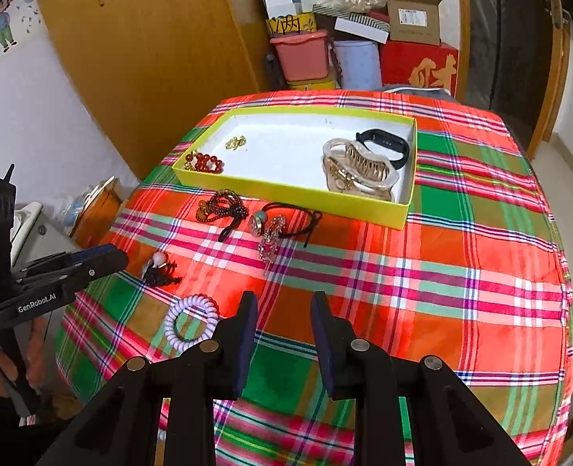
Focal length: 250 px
Q: which is deeper the surface at <305, 31> or the surface at <256, 192>
A: the surface at <305, 31>
Q: Quick one: depth of the surface at <266, 172>? Roughly is fine.
A: 11 inches
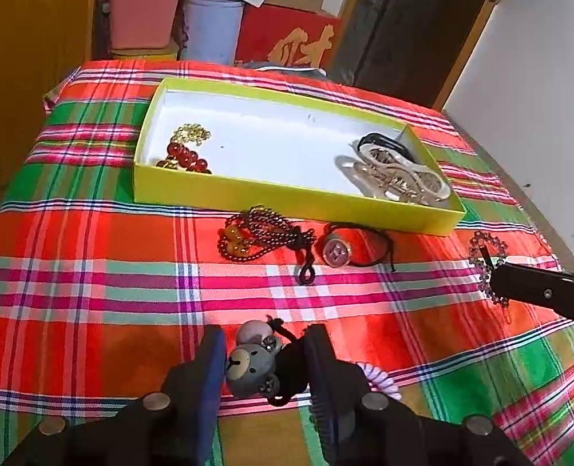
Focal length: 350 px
Q: which is deeper the surface at <506, 12> or the surface at <528, 385>
A: the surface at <506, 12>
Q: Quick one: depth of the surface at <436, 228>? Roughly is fine.
A: 12 inches
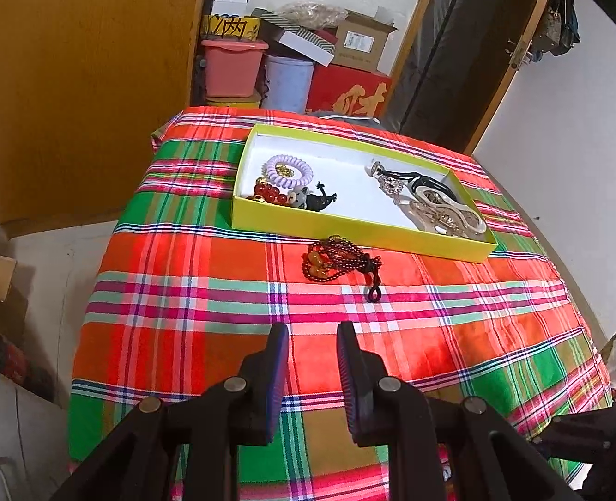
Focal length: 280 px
Q: which is deeper the surface at <172, 241> or the surface at <315, 458>
A: the surface at <172, 241>
Q: Quick one: depth of the surface at <470, 50>? Roughly is fine.
A: 54 inches
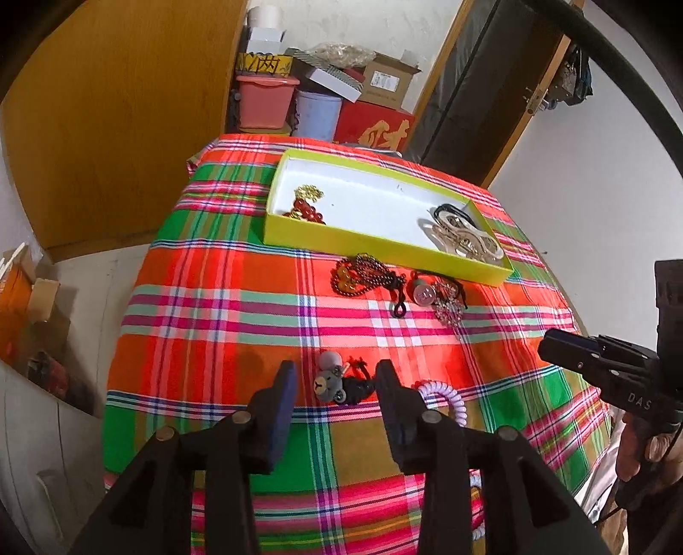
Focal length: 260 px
Q: which is deeper the surface at <301, 138> or the surface at <280, 426>
A: the surface at <301, 138>
Q: Quick one: depth of the surface at <191, 268>? Roughly is fine.
A: 7 inches
